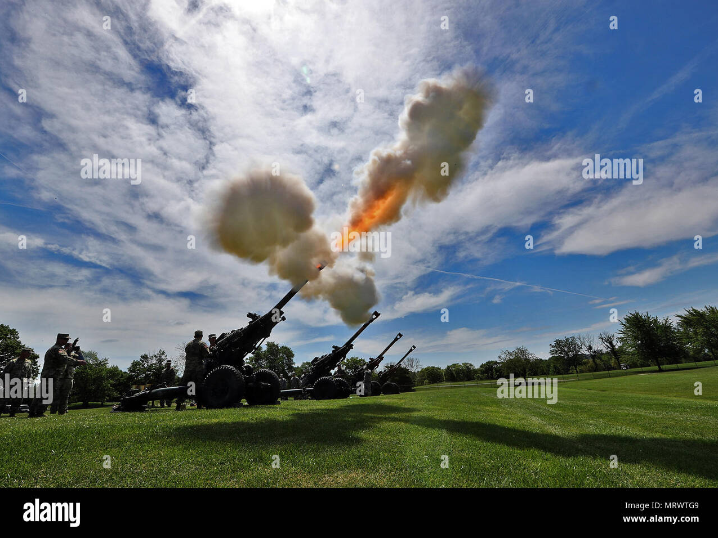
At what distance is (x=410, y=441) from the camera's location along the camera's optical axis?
20.0 feet

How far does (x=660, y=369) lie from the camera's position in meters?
56.6

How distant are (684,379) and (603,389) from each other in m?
7.89

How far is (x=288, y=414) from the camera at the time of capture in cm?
874

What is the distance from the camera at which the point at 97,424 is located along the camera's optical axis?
6387 millimetres

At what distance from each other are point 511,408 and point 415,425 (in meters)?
8.64

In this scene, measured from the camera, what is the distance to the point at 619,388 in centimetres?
3009

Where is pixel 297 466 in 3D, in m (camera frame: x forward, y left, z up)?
(4.32, 0.83, -2.67)

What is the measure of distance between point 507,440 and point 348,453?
3711 millimetres

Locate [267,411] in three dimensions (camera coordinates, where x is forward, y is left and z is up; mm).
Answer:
(9382, 2666, -4177)

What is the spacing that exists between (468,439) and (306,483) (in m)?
4.09

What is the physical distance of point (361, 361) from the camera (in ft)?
256

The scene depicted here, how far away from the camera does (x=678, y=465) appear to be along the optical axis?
5.22 m

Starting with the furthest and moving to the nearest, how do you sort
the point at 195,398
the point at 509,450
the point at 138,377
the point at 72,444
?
the point at 138,377
the point at 195,398
the point at 509,450
the point at 72,444

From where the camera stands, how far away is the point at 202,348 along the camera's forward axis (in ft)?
38.2

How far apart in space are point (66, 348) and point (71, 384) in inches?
57.3

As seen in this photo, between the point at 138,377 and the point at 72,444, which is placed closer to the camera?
the point at 72,444

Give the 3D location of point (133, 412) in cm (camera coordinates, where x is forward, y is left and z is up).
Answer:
(1017, 713, -453)

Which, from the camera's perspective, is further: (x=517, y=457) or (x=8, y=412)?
(x=8, y=412)

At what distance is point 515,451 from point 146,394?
1128 centimetres

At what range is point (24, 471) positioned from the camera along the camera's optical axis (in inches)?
150
